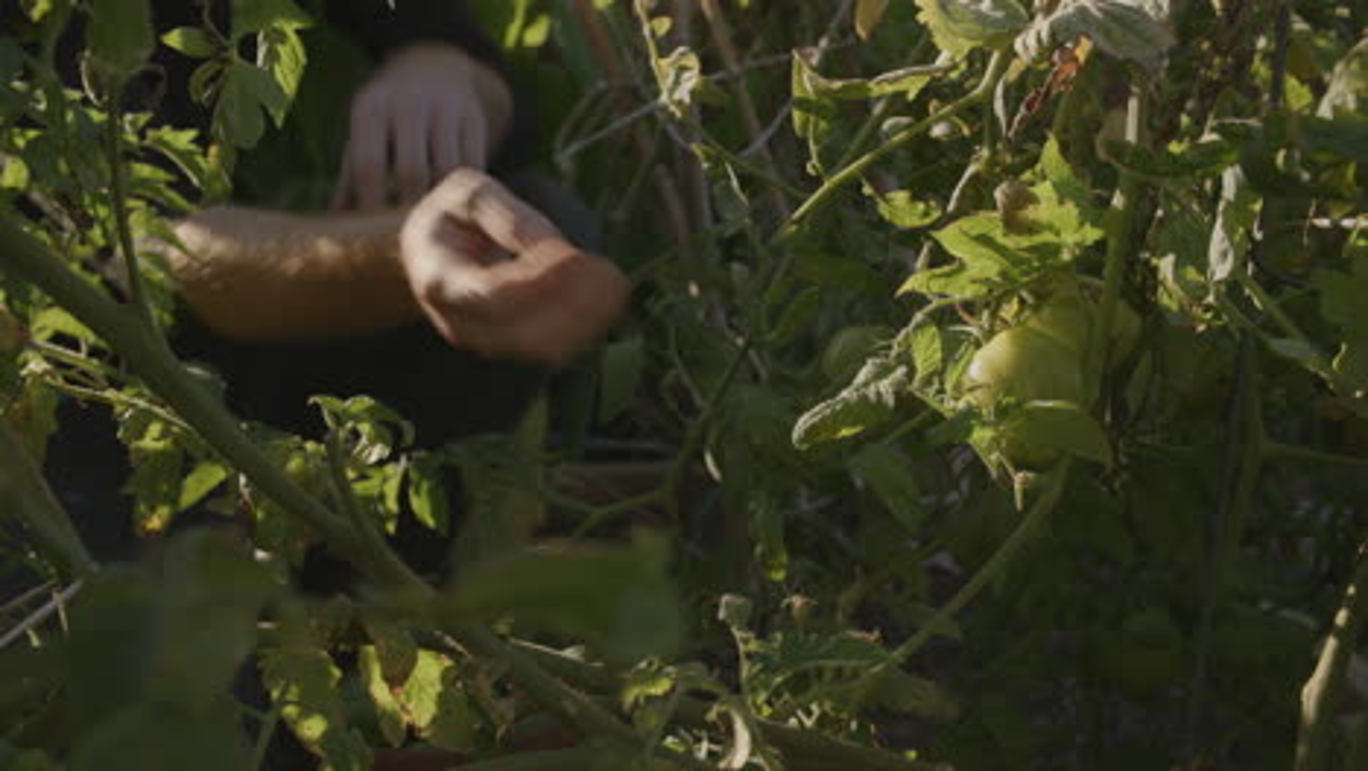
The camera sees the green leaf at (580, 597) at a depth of 34.8 in.
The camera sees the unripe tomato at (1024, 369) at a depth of 63.9 in.
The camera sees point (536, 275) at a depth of 55.8 in.
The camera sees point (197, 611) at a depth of 35.7 in.
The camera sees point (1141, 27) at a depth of 60.3 in.
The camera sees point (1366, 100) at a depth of 67.2 in.
